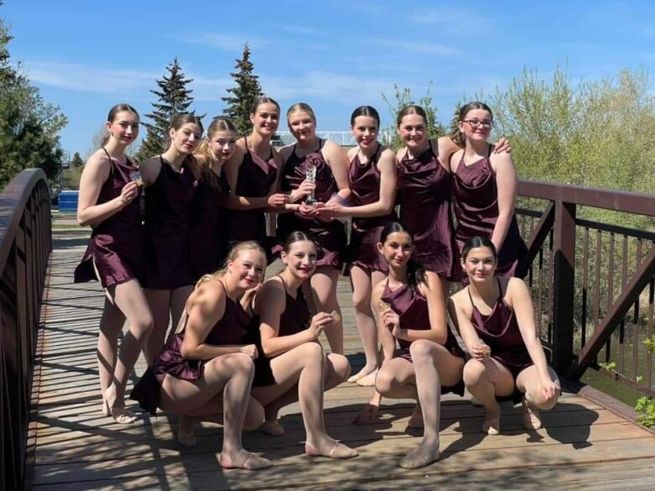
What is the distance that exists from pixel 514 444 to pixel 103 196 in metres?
2.17

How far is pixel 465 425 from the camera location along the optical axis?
393cm

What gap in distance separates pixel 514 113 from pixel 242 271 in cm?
1829

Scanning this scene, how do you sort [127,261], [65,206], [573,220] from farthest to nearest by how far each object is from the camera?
[65,206] > [573,220] > [127,261]

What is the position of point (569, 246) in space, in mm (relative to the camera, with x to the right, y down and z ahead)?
(1364, 5, 4652)

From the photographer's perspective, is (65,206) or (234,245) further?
(65,206)

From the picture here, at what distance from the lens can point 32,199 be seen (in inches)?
276

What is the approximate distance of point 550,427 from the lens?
3887mm

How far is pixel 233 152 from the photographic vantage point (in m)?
4.21

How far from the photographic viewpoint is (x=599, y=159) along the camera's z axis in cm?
1980

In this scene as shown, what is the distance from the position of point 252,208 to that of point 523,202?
361 inches

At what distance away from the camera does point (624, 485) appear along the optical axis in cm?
315

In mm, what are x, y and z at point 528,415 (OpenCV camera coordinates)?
(938, 795, 3852)

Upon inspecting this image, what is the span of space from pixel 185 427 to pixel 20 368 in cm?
74

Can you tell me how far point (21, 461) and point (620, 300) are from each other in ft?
9.43

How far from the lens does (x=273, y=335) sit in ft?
11.8

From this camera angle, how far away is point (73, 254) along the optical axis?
12438 millimetres

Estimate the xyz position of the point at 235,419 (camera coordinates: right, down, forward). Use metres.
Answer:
(-0.38, 0.71, 3.37)

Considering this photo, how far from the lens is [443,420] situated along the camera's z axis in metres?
4.01

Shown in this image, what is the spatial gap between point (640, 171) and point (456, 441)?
17.6m

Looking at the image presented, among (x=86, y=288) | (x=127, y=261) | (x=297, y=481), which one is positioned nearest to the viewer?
(x=297, y=481)

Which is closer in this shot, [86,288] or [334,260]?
[334,260]
